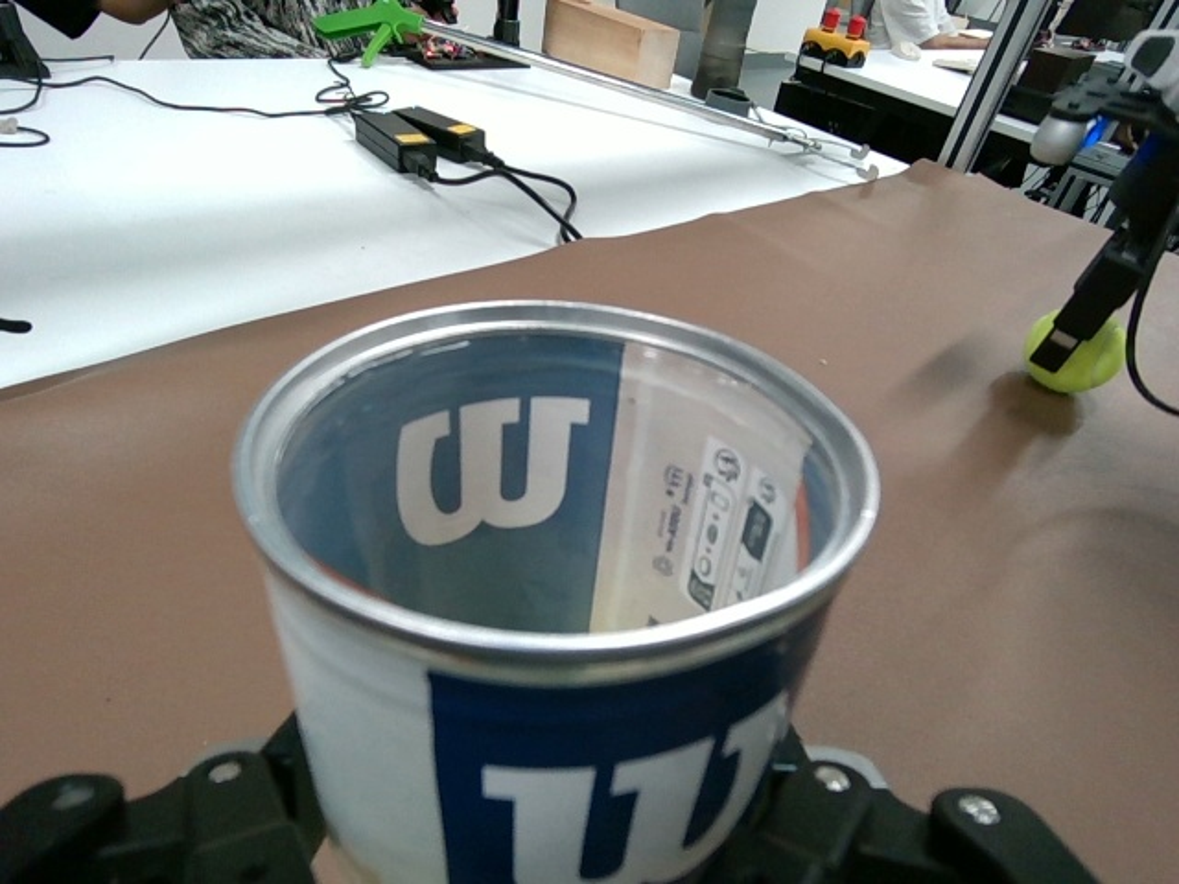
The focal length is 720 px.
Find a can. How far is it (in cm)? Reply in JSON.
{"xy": [559, 533], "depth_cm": 14.8}
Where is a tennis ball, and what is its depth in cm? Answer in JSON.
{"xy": [1098, 358], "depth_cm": 51.8}
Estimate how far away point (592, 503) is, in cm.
14.5
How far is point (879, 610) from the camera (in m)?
0.351
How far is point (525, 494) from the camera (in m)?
0.142
